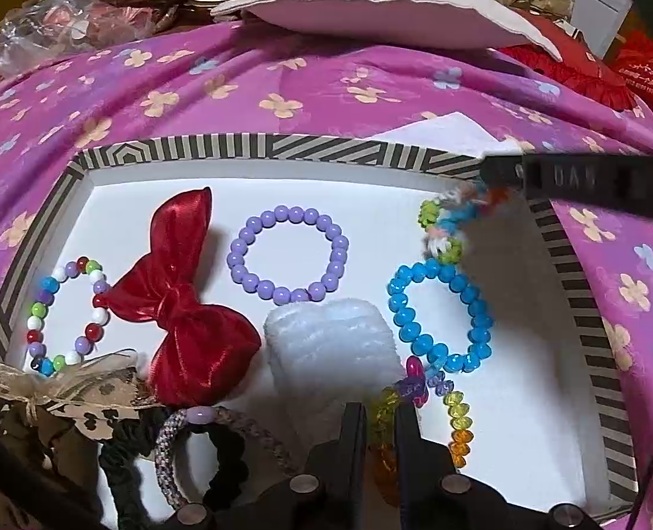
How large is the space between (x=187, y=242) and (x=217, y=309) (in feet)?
0.141

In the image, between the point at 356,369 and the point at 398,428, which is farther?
the point at 356,369

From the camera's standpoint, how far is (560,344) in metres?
0.179

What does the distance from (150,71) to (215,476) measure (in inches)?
15.91

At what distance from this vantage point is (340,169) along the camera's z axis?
0.239 m

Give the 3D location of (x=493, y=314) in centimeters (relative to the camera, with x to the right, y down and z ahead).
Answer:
(9.7, 2.7, 19.4)

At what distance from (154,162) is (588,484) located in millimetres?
334

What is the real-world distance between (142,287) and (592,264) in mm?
313

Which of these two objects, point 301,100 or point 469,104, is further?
point 469,104

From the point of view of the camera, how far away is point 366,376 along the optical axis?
0.129 metres

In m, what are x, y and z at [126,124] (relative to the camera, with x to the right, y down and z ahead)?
(-0.198, -0.142, 0.297)

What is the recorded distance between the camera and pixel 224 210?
0.226 meters

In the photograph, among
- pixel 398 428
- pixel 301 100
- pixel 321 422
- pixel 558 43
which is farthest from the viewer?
pixel 558 43

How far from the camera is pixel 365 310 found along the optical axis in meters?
0.149

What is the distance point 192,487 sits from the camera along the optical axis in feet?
0.426

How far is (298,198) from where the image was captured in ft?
0.773

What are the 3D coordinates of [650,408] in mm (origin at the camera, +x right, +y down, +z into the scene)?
(221, 91, 159)

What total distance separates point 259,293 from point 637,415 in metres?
0.253

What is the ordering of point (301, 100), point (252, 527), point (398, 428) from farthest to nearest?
point (301, 100), point (398, 428), point (252, 527)

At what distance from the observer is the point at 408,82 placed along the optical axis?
1.224ft

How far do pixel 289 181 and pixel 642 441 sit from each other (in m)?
0.298

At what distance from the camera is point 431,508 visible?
2.53 inches

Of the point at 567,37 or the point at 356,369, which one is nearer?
the point at 356,369
